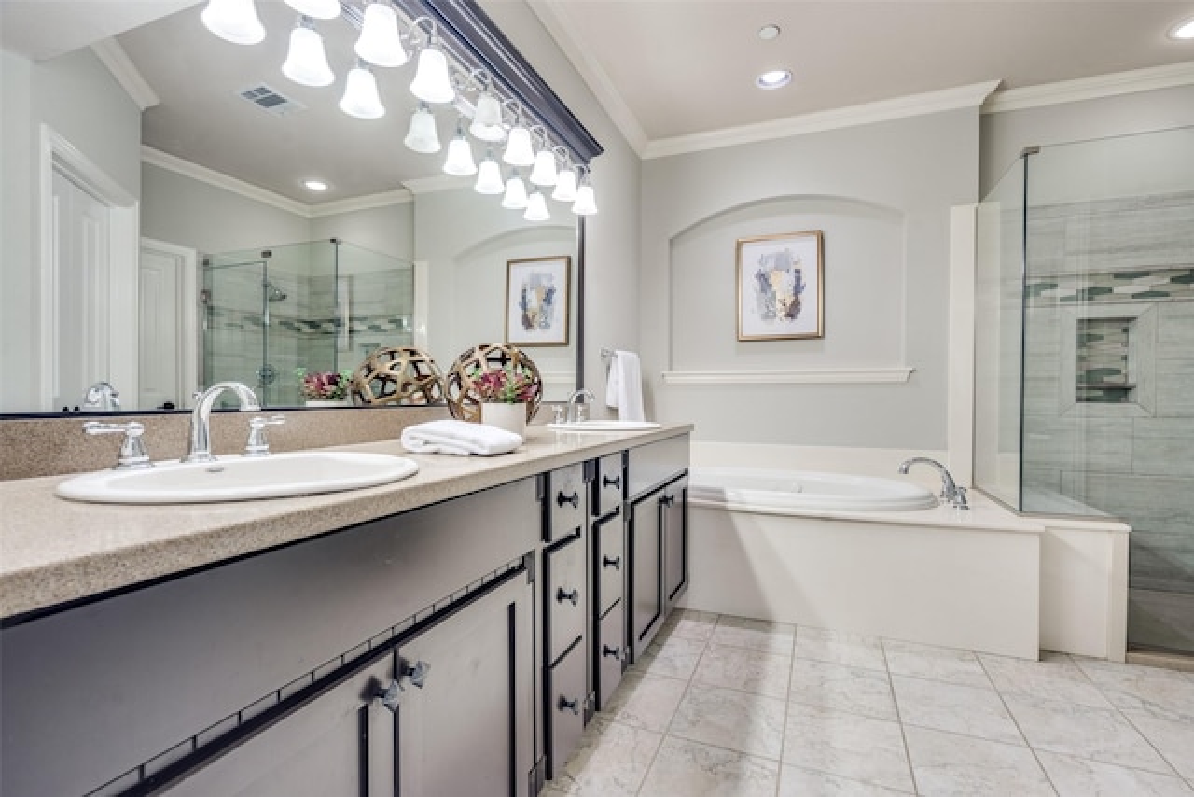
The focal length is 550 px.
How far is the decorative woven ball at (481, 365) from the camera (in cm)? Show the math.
Opposite edges: (444, 386), (543, 386)
Real span ≈ 31.8 cm
Span in the image = 543 - 444 = 99 px
Depth = focal length * real span / span in the image = 550 * 31.8 / 99 = 176.7 cm
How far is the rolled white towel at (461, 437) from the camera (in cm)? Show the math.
Opposite edges: (400, 434), (523, 441)
Real span ≈ 26.0 cm
Span in the image = sqrt((523 - 400)^2 + (441 - 434)^2) = 123 px
Depth = focal length * real span / span in the image = 550 * 26.0 / 123 = 116.3 cm
